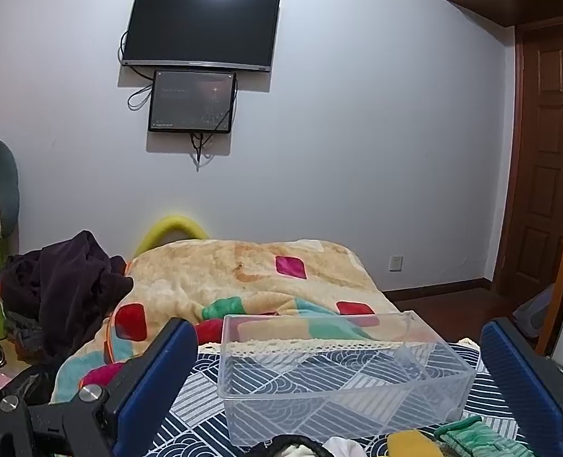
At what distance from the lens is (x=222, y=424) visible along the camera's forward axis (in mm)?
313

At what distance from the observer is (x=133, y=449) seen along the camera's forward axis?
7.0cm

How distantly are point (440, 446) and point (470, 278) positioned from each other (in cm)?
234.4

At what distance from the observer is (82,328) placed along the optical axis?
66.7cm

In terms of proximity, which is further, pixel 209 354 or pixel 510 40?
pixel 510 40

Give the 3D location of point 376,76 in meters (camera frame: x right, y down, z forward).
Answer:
(0.502, -0.844, 1.700)

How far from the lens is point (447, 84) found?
5.948ft

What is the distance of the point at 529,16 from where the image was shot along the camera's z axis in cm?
150.8

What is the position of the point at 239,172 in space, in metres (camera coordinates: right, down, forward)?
(-0.208, -0.272, 1.658)

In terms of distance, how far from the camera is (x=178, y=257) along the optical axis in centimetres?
91.3

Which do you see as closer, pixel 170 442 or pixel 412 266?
pixel 170 442

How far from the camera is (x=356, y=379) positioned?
0.398 metres

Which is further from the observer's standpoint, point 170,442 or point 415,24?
point 415,24

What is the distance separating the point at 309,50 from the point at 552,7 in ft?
5.229

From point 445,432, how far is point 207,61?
5.249ft

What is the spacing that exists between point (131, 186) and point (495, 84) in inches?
93.61

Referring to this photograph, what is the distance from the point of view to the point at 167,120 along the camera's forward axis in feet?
4.745
